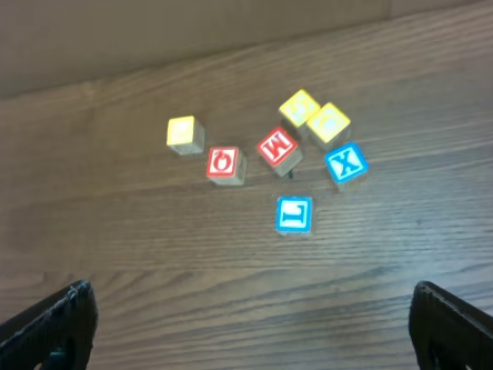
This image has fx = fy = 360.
1. To spot the yellow-faced wooden cube at pixel (329, 123) near the beginning of an edge-to-edge sweep of the photo, should the sweep begin at the left or right edge?
(A) right (B) left
(A) right
2. If this picture were projected onto a translucent screen, which side would the yellow-faced wooden cube at pixel (329, 123) be on for someone watching from behind it: right or left?
(A) right (B) left
(B) left
